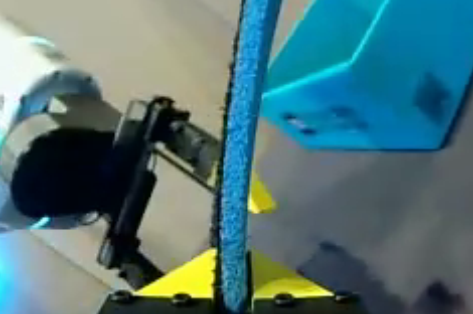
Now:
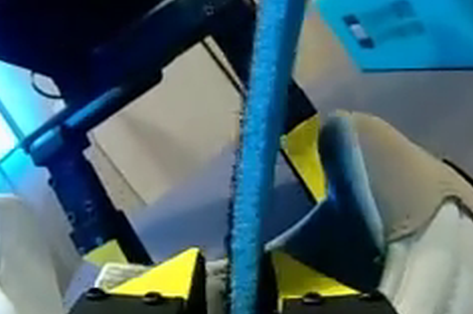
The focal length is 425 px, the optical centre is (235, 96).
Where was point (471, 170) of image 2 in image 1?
[446, 265]
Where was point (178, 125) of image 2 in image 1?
hidden
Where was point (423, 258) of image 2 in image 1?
out of view
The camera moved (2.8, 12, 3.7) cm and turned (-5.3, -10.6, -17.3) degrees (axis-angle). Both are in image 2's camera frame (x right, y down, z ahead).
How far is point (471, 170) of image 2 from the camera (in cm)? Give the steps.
Same point in image 1: (446, 265)
Lens distortion: too large to triangulate
Depth ≈ 24.6 cm
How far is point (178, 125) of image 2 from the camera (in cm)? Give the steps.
Same point in image 1: hidden, so can't triangulate
Depth ≈ 180.8 cm
